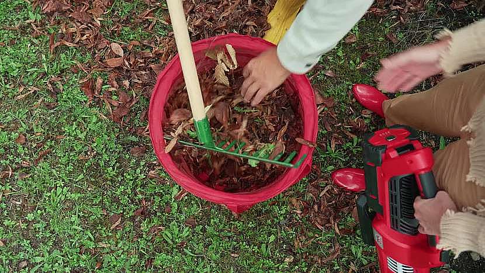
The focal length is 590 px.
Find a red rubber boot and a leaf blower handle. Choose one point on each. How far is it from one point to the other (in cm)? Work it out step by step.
Red rubber boot: at (349, 179), depth ≈ 173.0 cm
Leaf blower handle: at (428, 194), depth ≈ 135.3 cm
Offset in the image plane ≈ 11.2 cm
Depth offset = 173.0 − 135.3 = 37.7 cm
Total distance = √(offset in the image plane² + depth offset²) = √(11.2² + 37.7²) = 39.3 cm
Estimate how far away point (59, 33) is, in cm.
176.8
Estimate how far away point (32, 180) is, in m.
1.737
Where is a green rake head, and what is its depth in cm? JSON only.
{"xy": [245, 155], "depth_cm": 133.3}
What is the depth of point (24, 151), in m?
1.743
